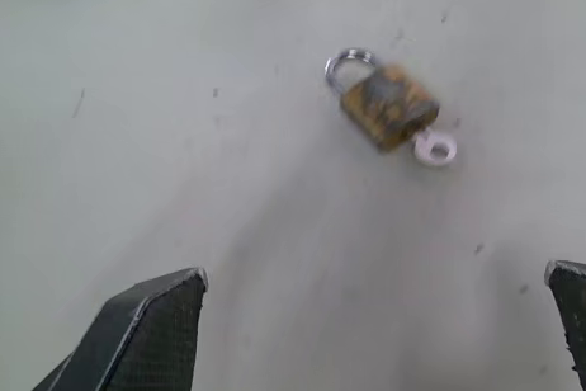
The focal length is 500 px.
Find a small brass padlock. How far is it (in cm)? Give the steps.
Position in the image: (388, 107)
Endpoints: (350, 120), (403, 70)
Size in pixels = sqrt((403 - 350)^2 + (120 - 70)^2) = 73 px
Physical size: about 2.3 cm
Depth = focal length * physical size / size in pixels = 500 * 2.3 / 73 = 15.8 cm
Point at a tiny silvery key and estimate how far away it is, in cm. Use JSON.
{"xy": [435, 149], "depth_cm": 14.8}
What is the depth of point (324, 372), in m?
0.123
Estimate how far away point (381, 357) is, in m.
0.123
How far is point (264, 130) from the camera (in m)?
0.159
